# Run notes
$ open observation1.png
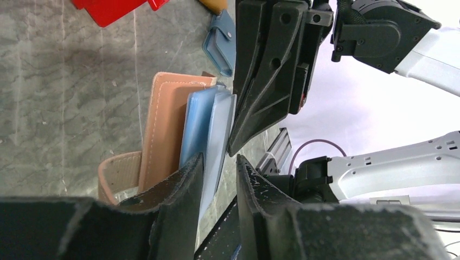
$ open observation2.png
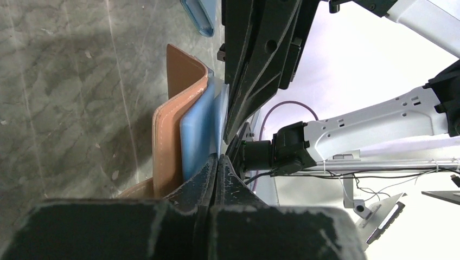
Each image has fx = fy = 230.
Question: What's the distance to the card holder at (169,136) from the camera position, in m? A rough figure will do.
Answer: 0.11 m

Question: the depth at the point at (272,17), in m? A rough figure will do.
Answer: 0.16 m

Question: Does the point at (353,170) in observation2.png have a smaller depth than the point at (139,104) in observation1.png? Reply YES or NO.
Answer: NO

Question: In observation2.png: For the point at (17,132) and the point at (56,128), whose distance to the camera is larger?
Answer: The point at (56,128)

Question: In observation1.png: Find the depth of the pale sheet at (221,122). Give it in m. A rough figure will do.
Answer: 0.17 m

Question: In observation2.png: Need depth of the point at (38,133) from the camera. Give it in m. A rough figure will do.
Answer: 0.14 m

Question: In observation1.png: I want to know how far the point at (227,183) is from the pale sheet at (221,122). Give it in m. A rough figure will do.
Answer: 0.24 m

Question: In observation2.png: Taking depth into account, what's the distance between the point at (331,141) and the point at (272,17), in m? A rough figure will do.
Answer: 0.29 m

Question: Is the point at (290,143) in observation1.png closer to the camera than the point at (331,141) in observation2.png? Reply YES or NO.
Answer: NO

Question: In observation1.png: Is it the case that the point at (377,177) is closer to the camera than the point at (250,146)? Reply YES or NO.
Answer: YES

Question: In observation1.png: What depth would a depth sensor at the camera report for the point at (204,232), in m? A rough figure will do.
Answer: 0.32 m

